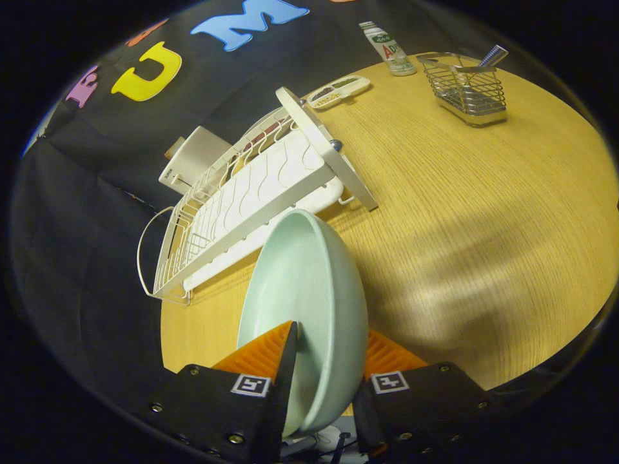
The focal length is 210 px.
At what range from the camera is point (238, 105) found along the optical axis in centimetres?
60.4

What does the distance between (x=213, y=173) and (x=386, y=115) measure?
365mm

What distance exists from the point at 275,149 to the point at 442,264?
0.379 m

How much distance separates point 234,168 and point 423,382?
555 mm

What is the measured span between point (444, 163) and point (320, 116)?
337mm

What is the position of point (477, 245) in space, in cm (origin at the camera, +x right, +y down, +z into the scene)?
(12.8, 1.0, 12.4)

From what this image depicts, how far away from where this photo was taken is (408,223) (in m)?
0.175

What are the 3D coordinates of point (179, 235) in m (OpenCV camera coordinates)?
(-0.400, 0.008, 0.563)

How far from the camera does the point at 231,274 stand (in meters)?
0.318

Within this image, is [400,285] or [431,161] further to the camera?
[431,161]

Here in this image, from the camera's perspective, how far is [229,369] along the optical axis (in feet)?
0.244

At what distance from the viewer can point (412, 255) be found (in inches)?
6.24

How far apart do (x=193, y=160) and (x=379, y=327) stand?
0.502 m

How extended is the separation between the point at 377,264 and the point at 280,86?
29.92 inches

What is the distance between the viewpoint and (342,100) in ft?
1.304

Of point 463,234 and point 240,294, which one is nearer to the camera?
point 463,234

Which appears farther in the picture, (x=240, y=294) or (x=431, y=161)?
(x=240, y=294)

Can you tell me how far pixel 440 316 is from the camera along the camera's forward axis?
119mm

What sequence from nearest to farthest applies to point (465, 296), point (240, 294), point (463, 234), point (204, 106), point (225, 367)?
point (225, 367) → point (465, 296) → point (463, 234) → point (240, 294) → point (204, 106)

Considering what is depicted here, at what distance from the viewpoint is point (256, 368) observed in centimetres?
7.8

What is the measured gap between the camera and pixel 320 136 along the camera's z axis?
13.8cm

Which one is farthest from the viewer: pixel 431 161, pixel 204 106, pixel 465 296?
pixel 204 106

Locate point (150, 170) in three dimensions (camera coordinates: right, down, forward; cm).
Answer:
(-70.6, -32.1, 70.1)
